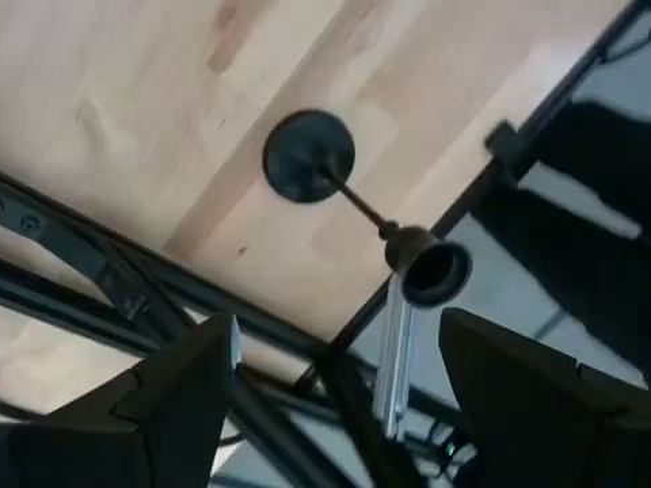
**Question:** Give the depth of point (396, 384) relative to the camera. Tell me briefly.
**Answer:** Point (396, 384) sits 13.9 inches from the camera.

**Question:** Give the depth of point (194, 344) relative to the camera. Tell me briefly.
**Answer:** Point (194, 344) sits 3.3 inches from the camera.

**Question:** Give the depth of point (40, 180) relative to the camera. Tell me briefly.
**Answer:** Point (40, 180) sits 10.1 inches from the camera.

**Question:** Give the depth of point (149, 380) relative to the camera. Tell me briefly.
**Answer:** Point (149, 380) sits 2.7 inches from the camera.

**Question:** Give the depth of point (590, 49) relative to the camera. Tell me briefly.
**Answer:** Point (590, 49) sits 14.6 inches from the camera.

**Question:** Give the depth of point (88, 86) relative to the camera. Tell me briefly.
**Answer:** Point (88, 86) sits 9.7 inches from the camera.

